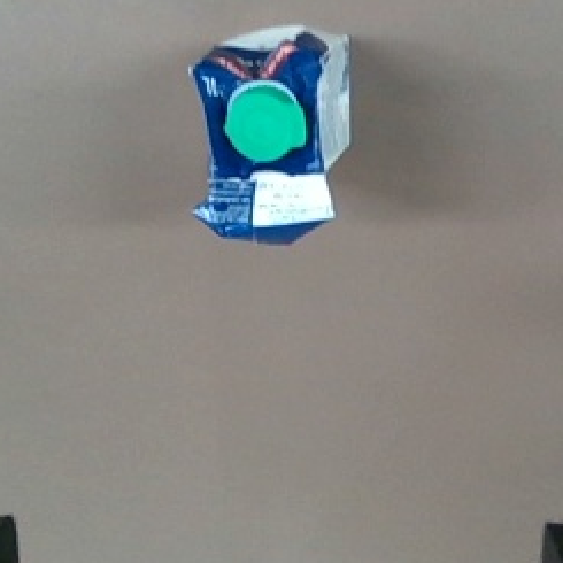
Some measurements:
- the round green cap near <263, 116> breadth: 0.033 m
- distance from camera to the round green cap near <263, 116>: 0.383 m
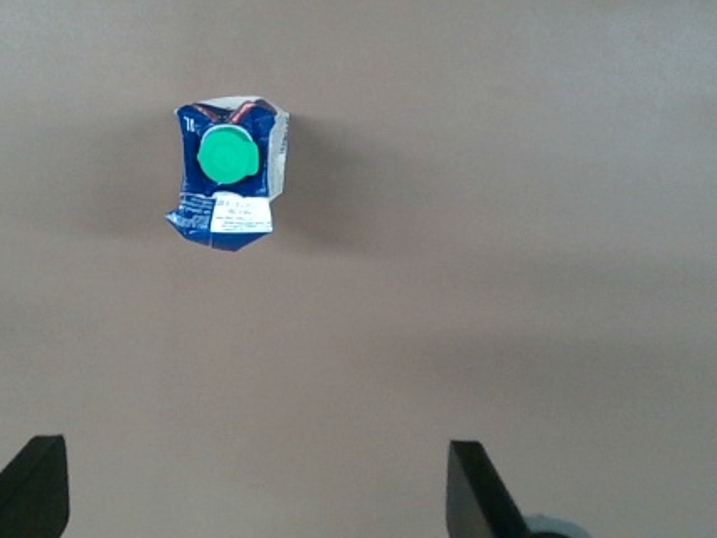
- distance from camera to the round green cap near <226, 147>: 0.371 m
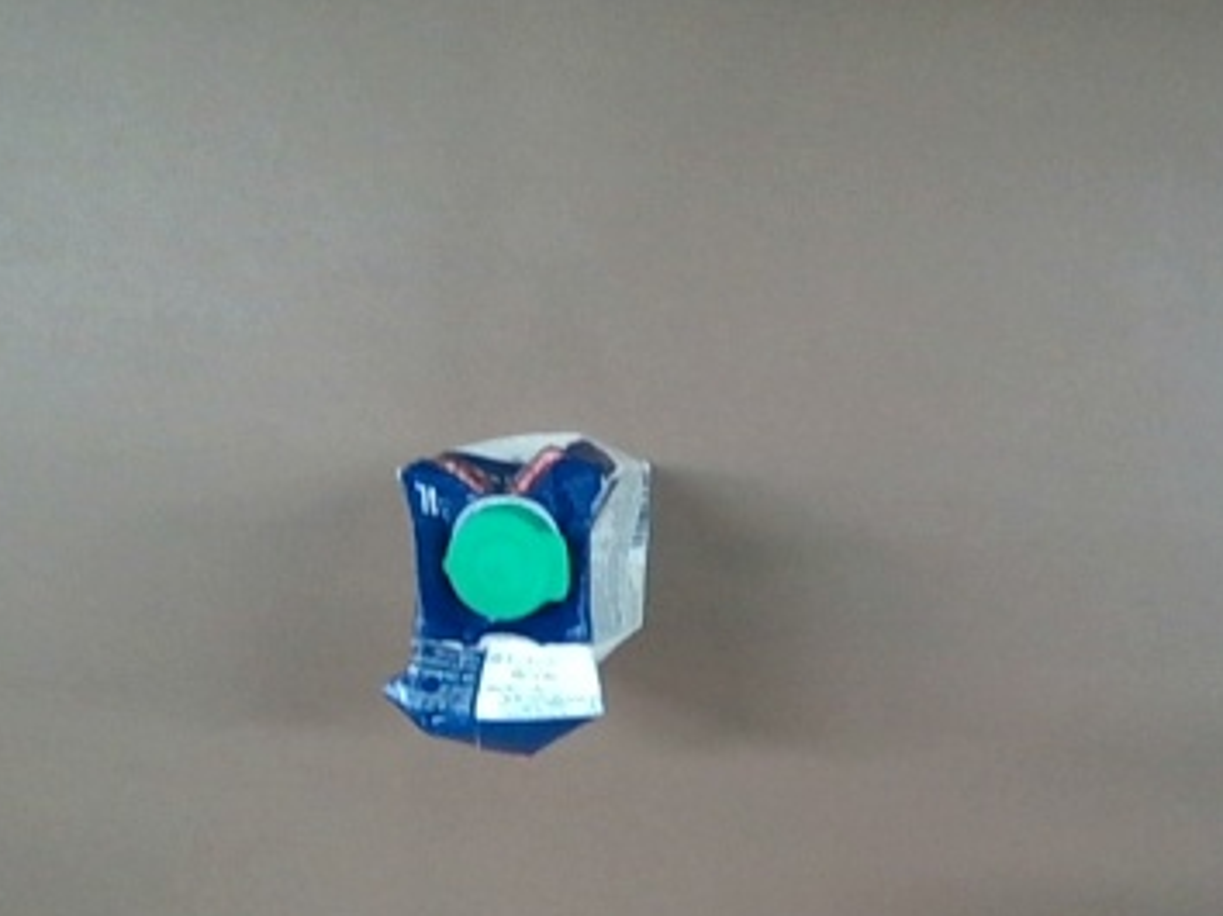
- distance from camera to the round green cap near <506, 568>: 0.377 m
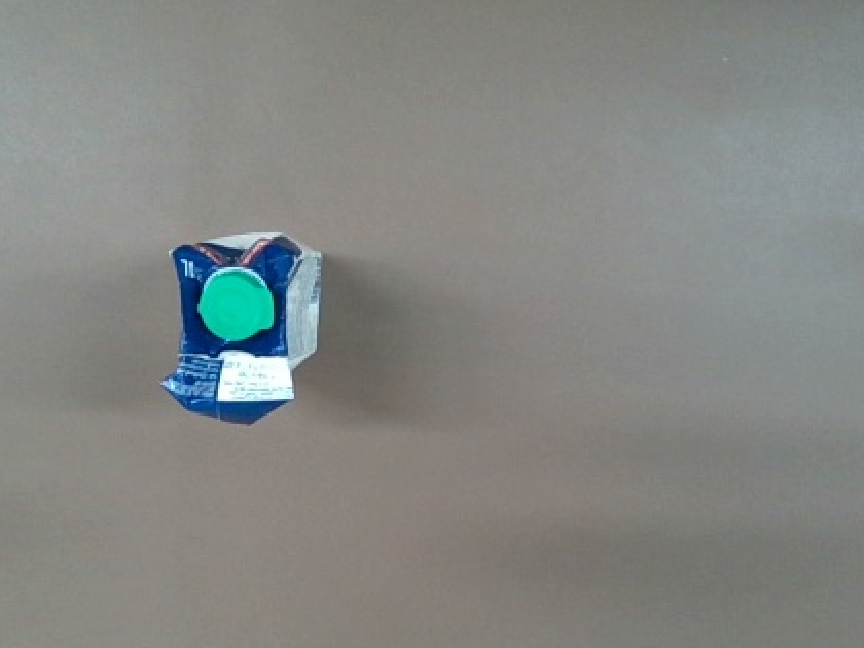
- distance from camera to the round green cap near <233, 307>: 0.371 m
